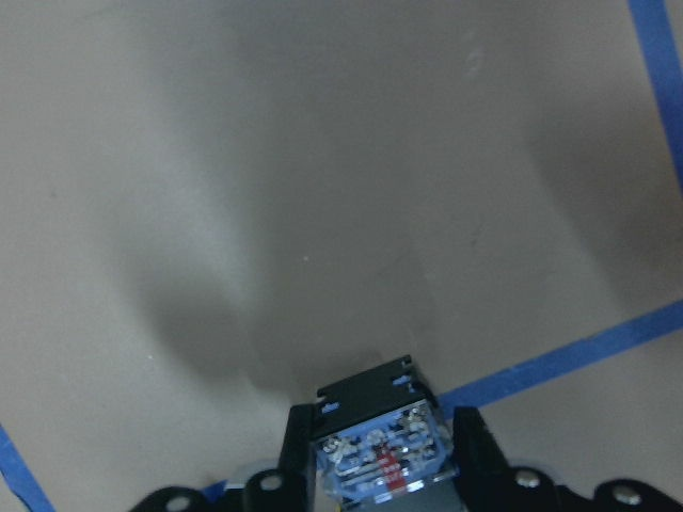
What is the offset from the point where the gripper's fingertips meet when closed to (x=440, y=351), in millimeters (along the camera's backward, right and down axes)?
(-5, 20, -26)

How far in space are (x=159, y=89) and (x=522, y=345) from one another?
0.459 ft

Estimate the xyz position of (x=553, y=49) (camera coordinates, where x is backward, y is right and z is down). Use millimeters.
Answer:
(-146, 62, -62)

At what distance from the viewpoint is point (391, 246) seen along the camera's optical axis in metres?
0.16

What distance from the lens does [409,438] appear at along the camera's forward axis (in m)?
0.14

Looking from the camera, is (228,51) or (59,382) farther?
(59,382)

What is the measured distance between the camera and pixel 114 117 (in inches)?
5.74

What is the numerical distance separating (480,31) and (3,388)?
0.19 meters

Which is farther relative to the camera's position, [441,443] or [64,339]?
[64,339]

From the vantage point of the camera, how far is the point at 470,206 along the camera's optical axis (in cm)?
15.5

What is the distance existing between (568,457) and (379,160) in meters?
0.12

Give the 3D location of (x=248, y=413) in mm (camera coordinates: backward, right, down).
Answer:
(-168, -33, 53)

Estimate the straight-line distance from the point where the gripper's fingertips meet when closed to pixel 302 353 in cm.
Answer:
3.7

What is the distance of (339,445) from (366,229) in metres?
0.06

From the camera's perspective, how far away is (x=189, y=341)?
16.2 centimetres

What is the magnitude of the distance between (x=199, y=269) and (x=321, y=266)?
0.04 m

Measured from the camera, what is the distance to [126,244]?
0.15 m

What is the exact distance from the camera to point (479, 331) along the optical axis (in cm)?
16.5

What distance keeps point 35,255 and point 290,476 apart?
0.11m

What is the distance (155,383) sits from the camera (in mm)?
164

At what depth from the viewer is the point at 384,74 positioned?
0.15m

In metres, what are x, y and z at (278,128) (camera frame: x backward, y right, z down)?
(-0.148, -0.020, -0.039)

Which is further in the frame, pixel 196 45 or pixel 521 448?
pixel 521 448

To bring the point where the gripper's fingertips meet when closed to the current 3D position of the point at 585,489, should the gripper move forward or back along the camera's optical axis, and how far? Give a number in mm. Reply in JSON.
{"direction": "forward", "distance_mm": 19}

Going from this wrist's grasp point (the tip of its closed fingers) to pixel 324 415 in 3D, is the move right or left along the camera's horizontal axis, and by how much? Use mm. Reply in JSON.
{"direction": "left", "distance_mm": 18}
